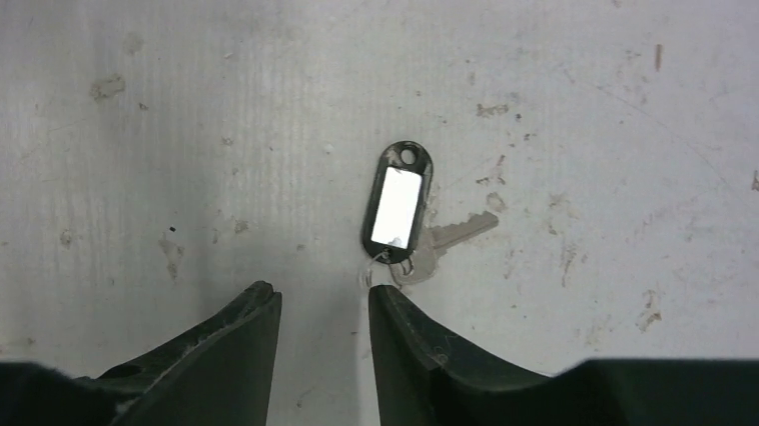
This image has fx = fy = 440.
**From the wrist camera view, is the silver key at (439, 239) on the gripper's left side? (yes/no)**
No.

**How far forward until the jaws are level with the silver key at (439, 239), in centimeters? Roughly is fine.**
3

